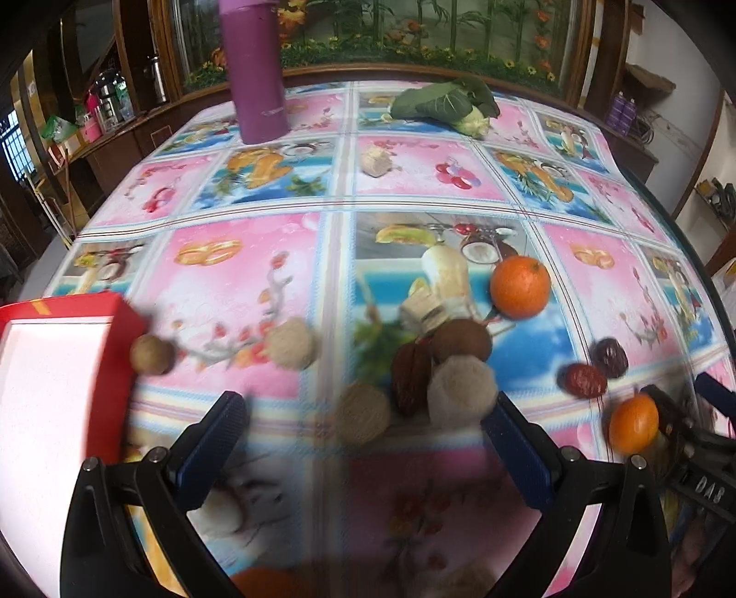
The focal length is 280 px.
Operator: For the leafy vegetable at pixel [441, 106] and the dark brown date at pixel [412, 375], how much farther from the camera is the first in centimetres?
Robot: 16.0cm.
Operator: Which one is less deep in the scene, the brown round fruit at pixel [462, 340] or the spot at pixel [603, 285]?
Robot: The brown round fruit at pixel [462, 340].
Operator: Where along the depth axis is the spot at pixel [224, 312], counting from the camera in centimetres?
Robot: 14.1cm.
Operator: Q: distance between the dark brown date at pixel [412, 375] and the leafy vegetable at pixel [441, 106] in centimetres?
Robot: 32.5cm.
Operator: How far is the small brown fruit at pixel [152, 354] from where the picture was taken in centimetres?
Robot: 10.9cm.
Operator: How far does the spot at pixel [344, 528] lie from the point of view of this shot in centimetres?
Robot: 8.5cm.
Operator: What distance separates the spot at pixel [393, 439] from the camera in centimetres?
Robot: 10.6cm.
